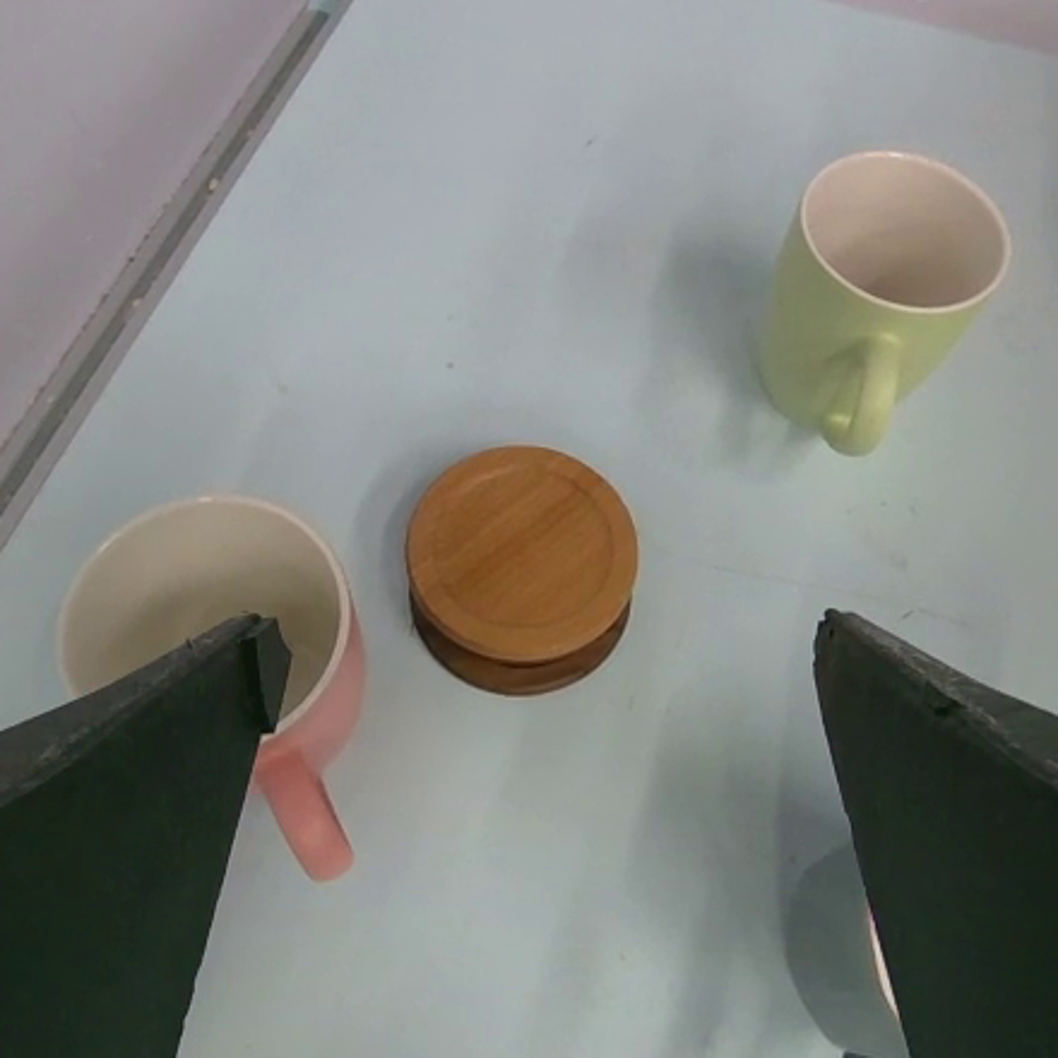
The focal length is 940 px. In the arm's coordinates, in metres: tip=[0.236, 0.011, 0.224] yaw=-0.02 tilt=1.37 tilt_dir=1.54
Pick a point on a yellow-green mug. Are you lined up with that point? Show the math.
Yellow-green mug: at (893, 258)
Where the gripper would land if it went straight down: (520, 863)
Gap right in the picture ≈ 0.157 m
Gap up in the picture ≈ 0.238 m
Picture right, in the arm's axes = (cos(yaw), sin(yaw)) = (cos(-0.02), sin(-0.02)) = (1.000, -0.020)
Picture up, in the arm's axes = (-sin(yaw), cos(yaw)) = (0.020, 1.000)
Move = gap right · picture right + gap up · picture up = 0.157 · (1.000, -0.020) + 0.238 · (0.020, 1.000) = (0.162, 0.235) m
New position = tip + move = (0.236, 0.011) + (0.162, 0.235) = (0.398, 0.246) m
Length of the move = √(0.162² + 0.235²) = 0.285 m
Lined up (within 0.02 m)? 0.285 ≥ 0.02, so no
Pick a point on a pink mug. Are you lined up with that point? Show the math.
Pink mug: at (203, 561)
Where the gripper would land if it went straight down: (520, 863)
Gap right in the picture ≈ -0.105 m
Gap up in the picture ≈ 0.081 m
Picture right, in the arm's axes = (cos(yaw), sin(yaw)) = (cos(-0.02), sin(-0.02)) = (1.000, -0.020)
Picture up, in the arm's axes = (-sin(yaw), cos(yaw)) = (0.020, 1.000)
Move = gap right · picture right + gap up · picture up = -0.105 · (1.000, -0.020) + 0.081 · (0.020, 1.000) = (-0.103, 0.083) m
New position = tip + move = (0.236, 0.011) + (-0.103, 0.083) = (0.133, 0.094) m
Length of the move = √((-0.103)² + 0.083²) = 0.132 m
Lined up (within 0.02 m)? 0.132 ≥ 0.02, so no
